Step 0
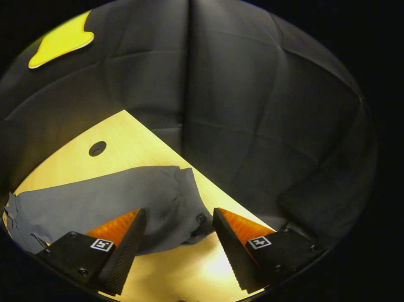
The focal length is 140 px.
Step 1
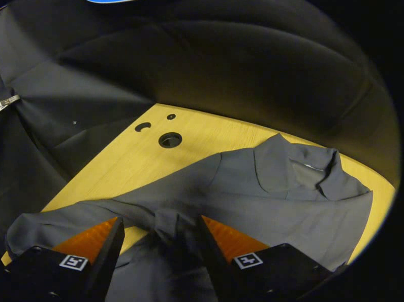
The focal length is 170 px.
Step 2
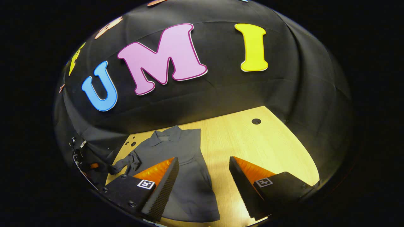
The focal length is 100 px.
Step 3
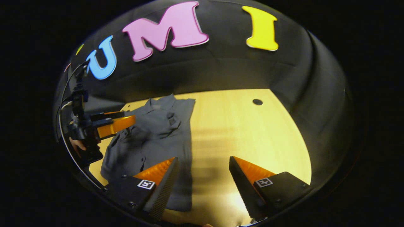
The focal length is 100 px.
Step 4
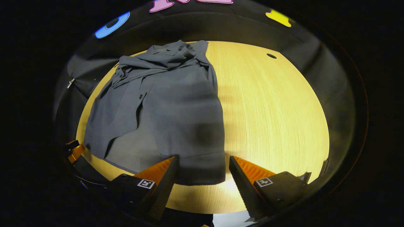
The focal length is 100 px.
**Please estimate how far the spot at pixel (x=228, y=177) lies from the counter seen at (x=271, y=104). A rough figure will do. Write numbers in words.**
one hundred ninety-eight millimetres

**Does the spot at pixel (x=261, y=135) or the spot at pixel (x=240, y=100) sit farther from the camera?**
the spot at pixel (x=240, y=100)

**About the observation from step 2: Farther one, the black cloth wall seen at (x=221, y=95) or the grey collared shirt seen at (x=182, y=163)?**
the black cloth wall

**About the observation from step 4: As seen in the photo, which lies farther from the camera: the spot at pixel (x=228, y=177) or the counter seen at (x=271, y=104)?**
the counter seen at (x=271, y=104)

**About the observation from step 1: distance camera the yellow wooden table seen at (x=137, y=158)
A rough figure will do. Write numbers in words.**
three hundred forty-eight millimetres

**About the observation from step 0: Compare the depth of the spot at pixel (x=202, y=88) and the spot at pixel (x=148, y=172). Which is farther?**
the spot at pixel (x=202, y=88)

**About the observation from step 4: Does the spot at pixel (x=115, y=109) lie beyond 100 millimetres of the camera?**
yes

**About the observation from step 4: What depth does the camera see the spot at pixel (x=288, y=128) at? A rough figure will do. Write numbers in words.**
one hundred sixty-six millimetres

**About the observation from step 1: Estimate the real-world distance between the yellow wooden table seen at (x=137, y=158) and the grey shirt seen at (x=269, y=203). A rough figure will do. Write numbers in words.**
two hundred ninety-one millimetres

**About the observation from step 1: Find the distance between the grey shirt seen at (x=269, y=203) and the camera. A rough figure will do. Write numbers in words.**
two hundred thirty-three millimetres

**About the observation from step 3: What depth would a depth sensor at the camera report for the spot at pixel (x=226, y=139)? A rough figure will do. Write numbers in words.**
three hundred thirty-one millimetres

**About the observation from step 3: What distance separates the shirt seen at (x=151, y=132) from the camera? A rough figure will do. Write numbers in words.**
three hundred eighty-two millimetres

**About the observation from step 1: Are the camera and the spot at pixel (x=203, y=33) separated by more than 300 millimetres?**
no

